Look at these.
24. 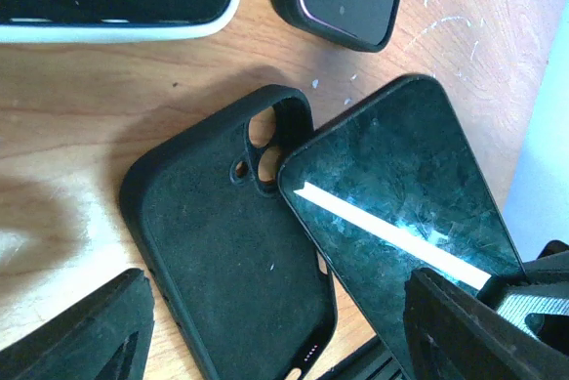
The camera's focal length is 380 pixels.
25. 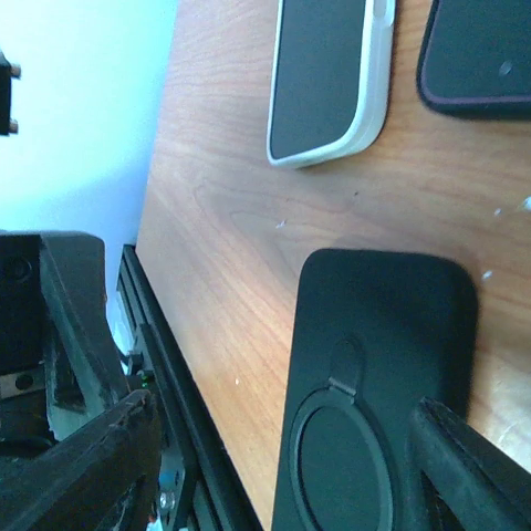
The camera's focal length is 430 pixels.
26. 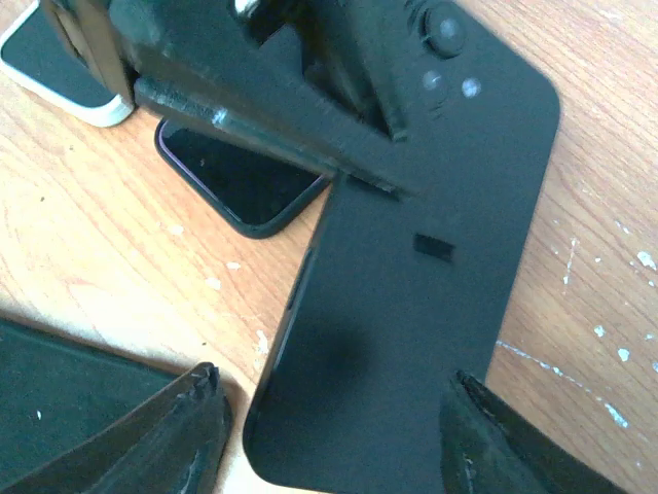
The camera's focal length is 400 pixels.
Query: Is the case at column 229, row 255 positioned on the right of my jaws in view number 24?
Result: no
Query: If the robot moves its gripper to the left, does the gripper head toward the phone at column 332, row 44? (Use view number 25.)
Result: no
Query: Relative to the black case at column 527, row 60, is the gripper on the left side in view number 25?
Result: yes
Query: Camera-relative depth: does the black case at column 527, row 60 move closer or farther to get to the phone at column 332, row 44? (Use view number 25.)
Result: farther
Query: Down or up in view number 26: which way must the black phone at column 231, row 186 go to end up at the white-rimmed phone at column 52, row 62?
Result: up
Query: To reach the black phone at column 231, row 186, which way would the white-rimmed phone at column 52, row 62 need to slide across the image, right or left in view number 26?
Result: right
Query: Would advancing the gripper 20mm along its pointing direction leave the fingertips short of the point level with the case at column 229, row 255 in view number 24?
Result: yes
